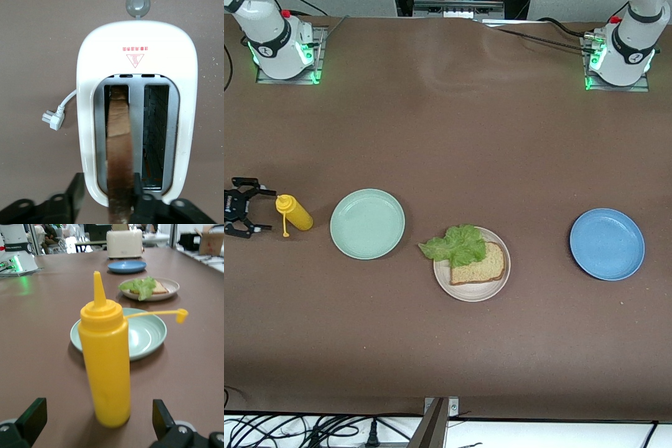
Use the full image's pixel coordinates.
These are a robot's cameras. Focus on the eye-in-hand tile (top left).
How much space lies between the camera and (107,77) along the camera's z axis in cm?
18.0

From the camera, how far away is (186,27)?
304 mm

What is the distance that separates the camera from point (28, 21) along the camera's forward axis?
0.32 m

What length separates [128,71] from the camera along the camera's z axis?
0.18 m

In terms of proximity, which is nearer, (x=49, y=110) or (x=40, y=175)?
(x=49, y=110)

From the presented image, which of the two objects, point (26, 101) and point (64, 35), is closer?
point (64, 35)

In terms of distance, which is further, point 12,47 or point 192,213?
point 12,47

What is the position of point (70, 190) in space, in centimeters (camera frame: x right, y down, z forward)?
(-2.9, 5.6, 12.8)

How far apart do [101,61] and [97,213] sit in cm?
38.7

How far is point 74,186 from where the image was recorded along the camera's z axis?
13.5 cm

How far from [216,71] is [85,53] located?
0.26 m

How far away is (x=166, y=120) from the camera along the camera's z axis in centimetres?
19.4

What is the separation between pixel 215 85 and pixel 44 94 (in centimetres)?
32.5

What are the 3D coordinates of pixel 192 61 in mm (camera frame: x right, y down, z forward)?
(77, -49, 171)

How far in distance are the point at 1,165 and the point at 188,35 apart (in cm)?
46.6

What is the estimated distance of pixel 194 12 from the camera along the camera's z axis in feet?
0.97

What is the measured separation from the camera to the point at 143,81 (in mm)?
181
